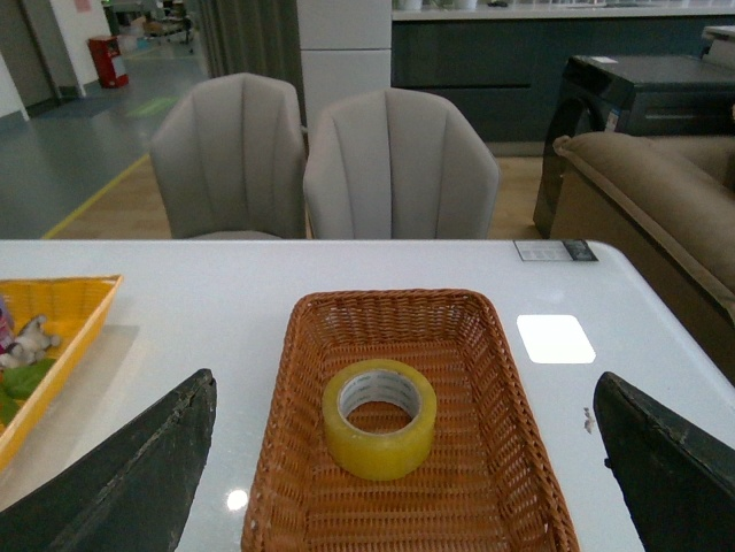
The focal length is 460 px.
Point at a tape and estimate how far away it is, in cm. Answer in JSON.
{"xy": [376, 457], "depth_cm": 40.7}
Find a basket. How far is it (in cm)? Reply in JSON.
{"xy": [484, 493], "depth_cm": 42.0}
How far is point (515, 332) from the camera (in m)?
0.625
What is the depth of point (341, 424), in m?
0.421
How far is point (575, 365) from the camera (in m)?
0.578
